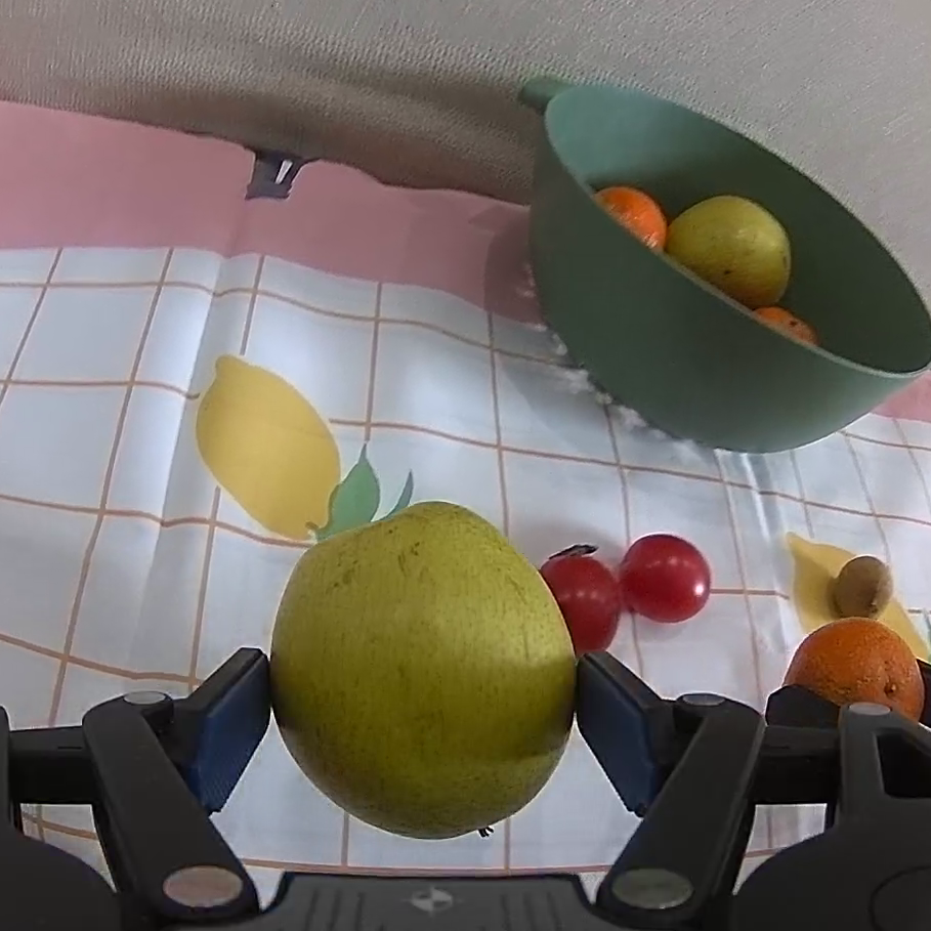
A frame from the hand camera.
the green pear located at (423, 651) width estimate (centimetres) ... 5.4
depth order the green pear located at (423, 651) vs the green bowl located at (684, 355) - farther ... green bowl
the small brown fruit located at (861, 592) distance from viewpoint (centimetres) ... 27.2
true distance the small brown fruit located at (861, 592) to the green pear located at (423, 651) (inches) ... 9.1
